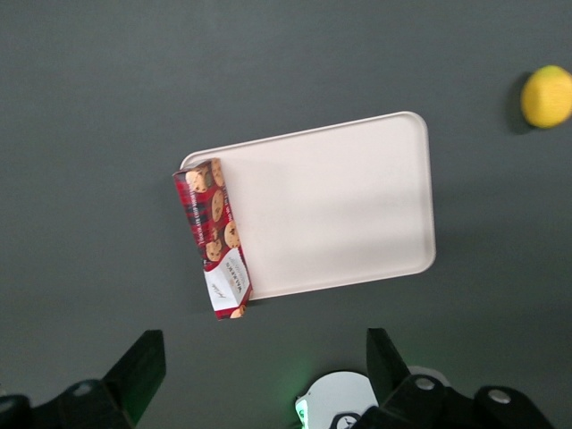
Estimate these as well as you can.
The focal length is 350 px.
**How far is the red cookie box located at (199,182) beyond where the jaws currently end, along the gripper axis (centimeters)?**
25.2 centimeters

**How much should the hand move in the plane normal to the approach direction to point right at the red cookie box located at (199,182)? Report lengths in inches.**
left: 3.5 inches, up: 2.1 inches

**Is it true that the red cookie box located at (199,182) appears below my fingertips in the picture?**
no

